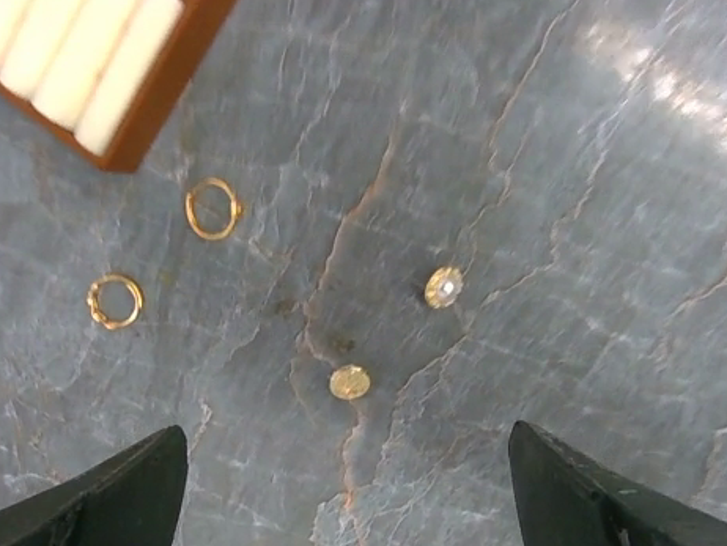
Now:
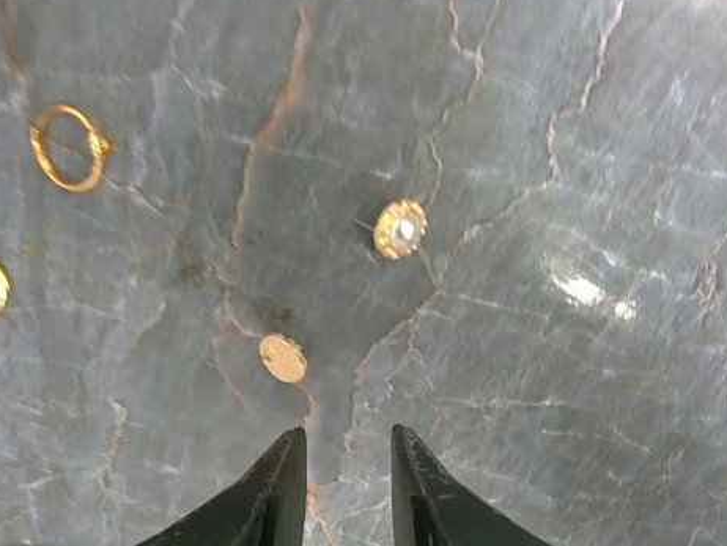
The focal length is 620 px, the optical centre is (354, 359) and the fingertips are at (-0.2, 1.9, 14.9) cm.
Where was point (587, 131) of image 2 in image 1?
[578, 233]
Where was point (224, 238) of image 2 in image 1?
[312, 283]
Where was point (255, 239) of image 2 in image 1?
[335, 287]
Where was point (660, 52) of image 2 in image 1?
[629, 186]
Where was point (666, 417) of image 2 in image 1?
[631, 450]
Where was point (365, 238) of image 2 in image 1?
[416, 293]
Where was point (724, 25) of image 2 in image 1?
[670, 173]
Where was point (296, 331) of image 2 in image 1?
[356, 359]
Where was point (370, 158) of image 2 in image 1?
[426, 237]
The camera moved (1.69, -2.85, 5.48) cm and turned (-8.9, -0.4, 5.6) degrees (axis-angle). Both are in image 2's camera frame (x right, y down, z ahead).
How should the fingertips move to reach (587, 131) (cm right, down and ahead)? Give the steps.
In image 1: (578, 233)
Lens distortion: small
Without the rotation = (578, 233) rotated by (8.9, 0.4, -5.6) degrees = (575, 105)
Disparity in y = 105 - 131 = -26 px
Pixels from centre = 105 - 359 = -254 px
Depth = (focal length * move down - pixels from centre * move ahead) / disparity = (620 * (-2.85) - (-254) * 5.48) / (-26) = (-1767 - (-1391.92)) / (-26) = -375.08 / (-26) = 14.4 cm
Right of the camera = (x - centre x) * depth / focal length = (587 - 354) * 14.4 / 620 = 5.4 cm
Down from the camera = (y - centre y) * depth / focal length = (131 - 359) * 14.4 / 620 = -5.3 cm
From the fingertips = (right, down, depth) - fingertips = (5.4, -5.3, 14.4) - (-0.2, 1.9, 14.9) = (5.6, -7.2, -0.5) cm
Is that point where the fingertips would close? no
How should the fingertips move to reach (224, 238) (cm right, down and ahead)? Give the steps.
In image 1: (312, 283)
Lens distortion: small
Without the rotation = (312, 283) rotated by (8.9, 0.4, -5.6) degrees = (303, 187)
Disparity in x = 303 - 224 = 79 px
Pixels from centre = 303 - 354 = -51 px
Depth = (focal length * move right - pixels from centre * move ahead) / disparity = (620 * 1.69 - (-51) * 5.48) / 79 = (1047.8 - (-279.48)) / 79 = 1327.28 / 79 = 16.8 cm
Right of the camera = (x - centre x) * depth / focal length = (224 - 354) * 16.8 / 620 = -3.5 cm
Down from the camera = (y - centre y) * depth / focal length = (238 - 359) * 16.8 / 620 = -3.3 cm
From the fingertips = (right, down, depth) - fingertips = (-3.5, -3.3, 16.8) - (-0.2, 1.9, 14.9) = (-3.3, -5.2, 1.9) cm
Is that point where the fingertips would close? no
